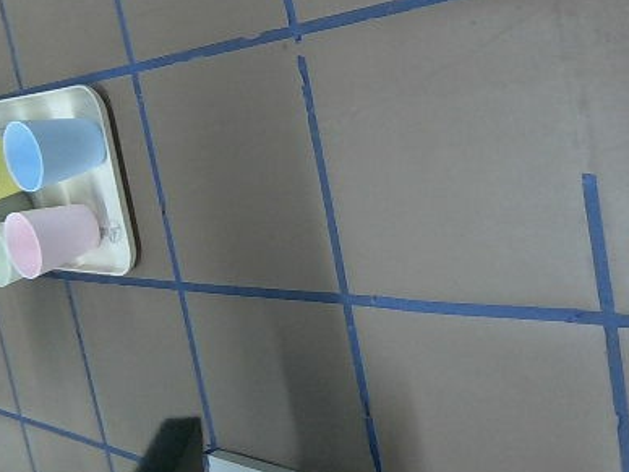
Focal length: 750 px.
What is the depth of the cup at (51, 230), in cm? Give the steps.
Physical span ≈ 6.9 cm
Opposite edges: (47, 208), (59, 267)
Span in pixels = sqrt((59 - 47)^2 + (267 - 208)^2) = 60 px
Depth = focal length * physical span / span in pixels = 750 * 6.9 / 60 = 86.2 cm
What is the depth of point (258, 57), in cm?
67.1
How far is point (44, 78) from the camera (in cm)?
90.0
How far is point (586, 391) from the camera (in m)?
0.539
